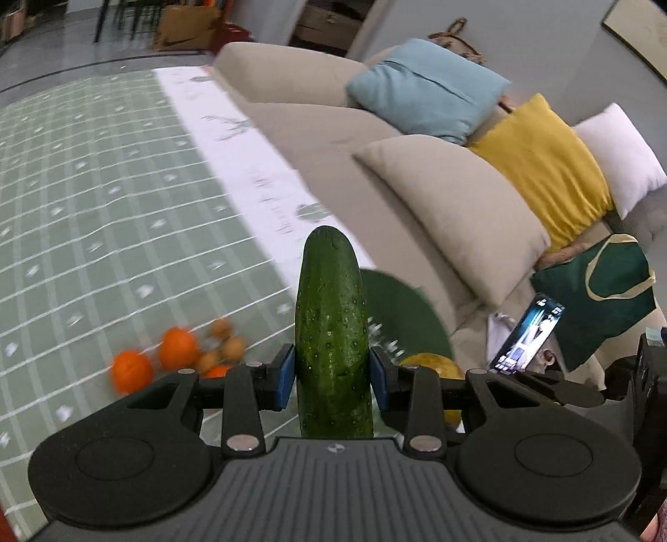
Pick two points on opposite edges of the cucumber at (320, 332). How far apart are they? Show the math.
Actual size ≈ 3.3 cm
Opposite edges: (295, 334), (366, 330)
Size in pixels = sqrt((366 - 295)^2 + (334 - 330)^2) = 71 px
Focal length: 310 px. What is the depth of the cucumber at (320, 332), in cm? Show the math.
Distance from the camera = focal length * actual size / size in pixels = 310 * 3.3 / 71 = 14.4 cm
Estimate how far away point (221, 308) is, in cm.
35.0
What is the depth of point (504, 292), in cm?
51.5
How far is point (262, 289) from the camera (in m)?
0.390
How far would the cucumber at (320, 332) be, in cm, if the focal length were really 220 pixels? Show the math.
Distance from the camera = focal length * actual size / size in pixels = 220 * 3.3 / 71 = 10.2 cm
